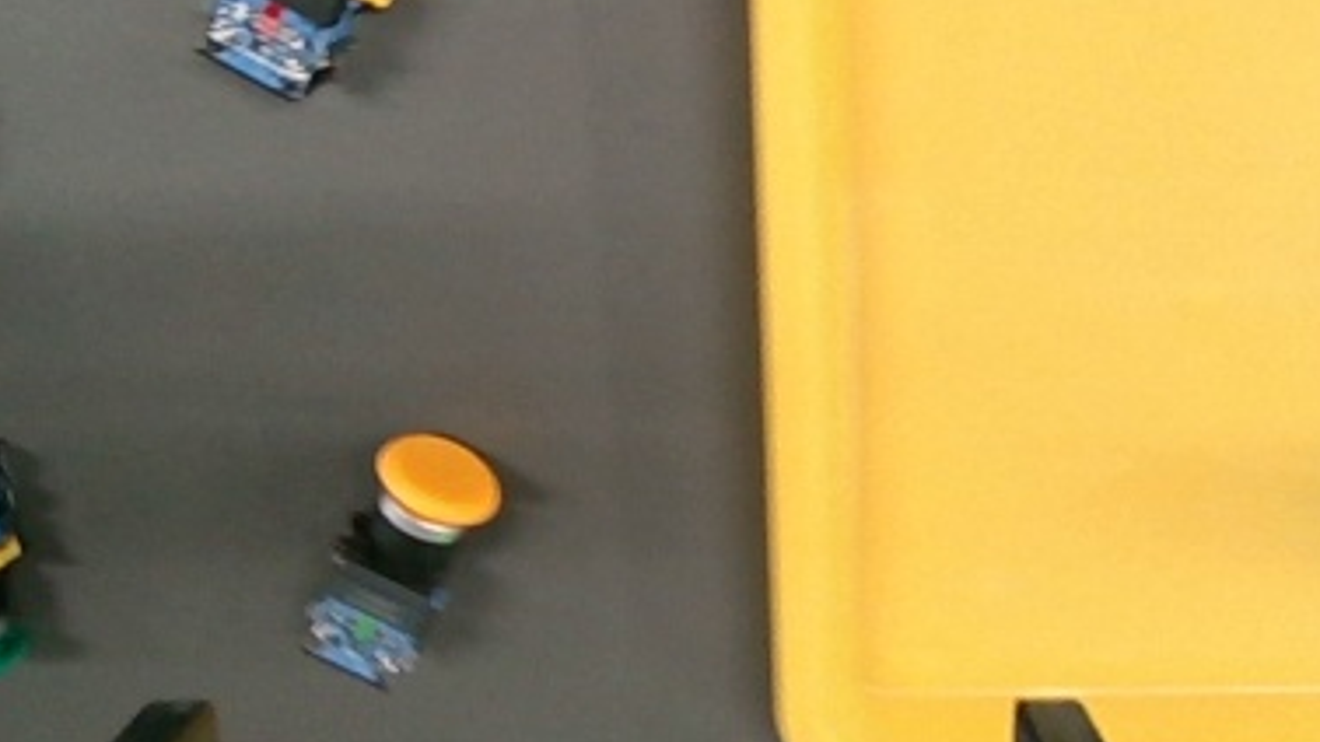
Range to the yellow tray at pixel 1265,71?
About 390 mm

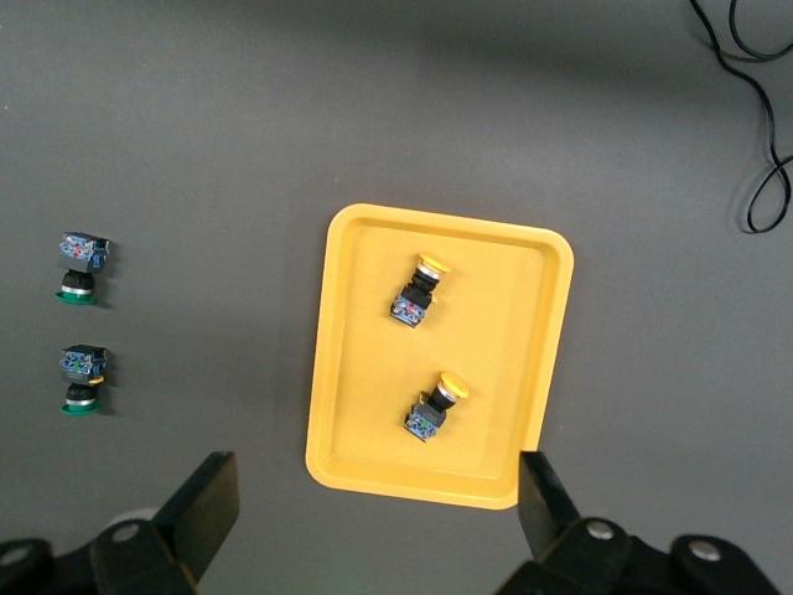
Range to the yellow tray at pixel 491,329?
About 555 mm

